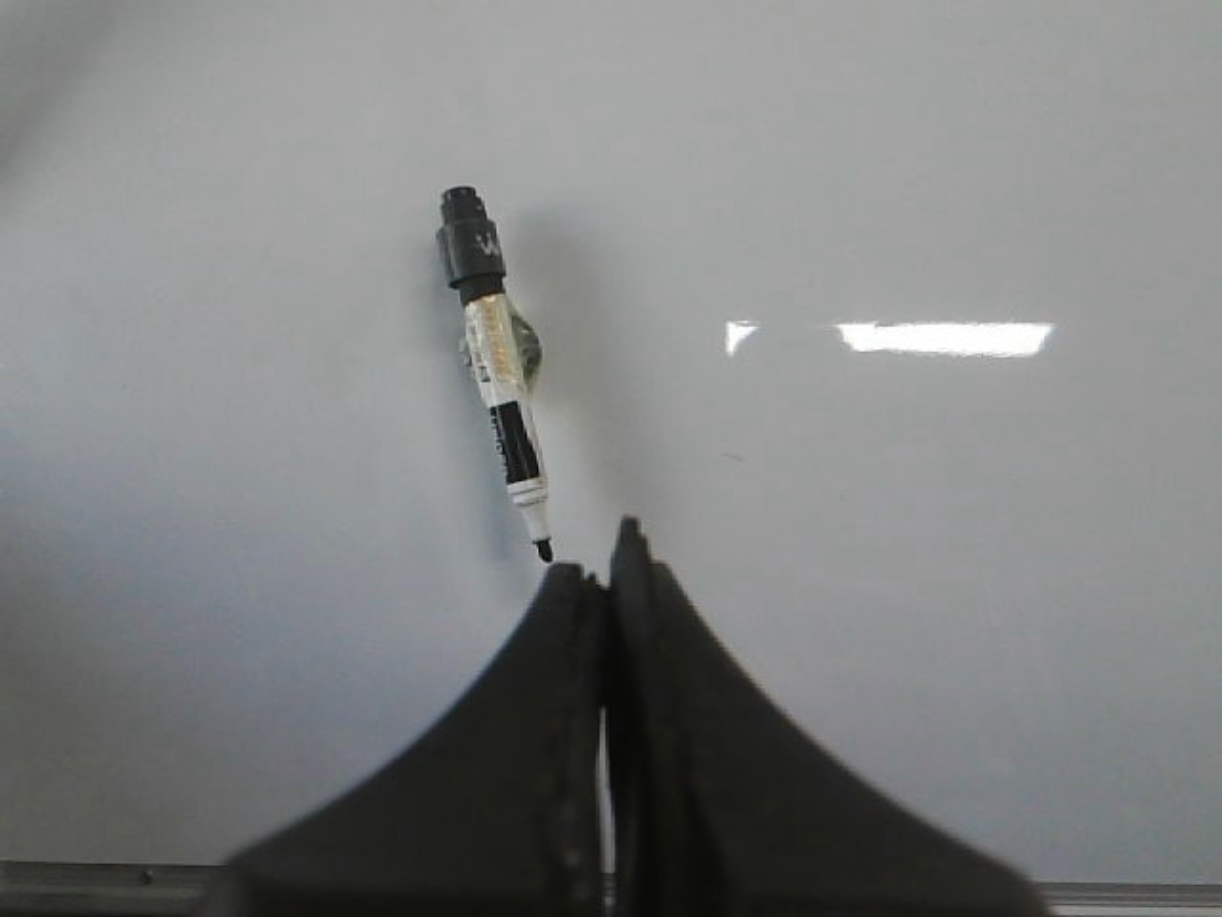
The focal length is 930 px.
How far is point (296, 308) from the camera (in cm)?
36.4
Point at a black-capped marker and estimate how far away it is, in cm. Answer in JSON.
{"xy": [497, 394], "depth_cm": 33.3}
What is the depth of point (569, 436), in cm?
35.9
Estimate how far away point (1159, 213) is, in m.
0.348
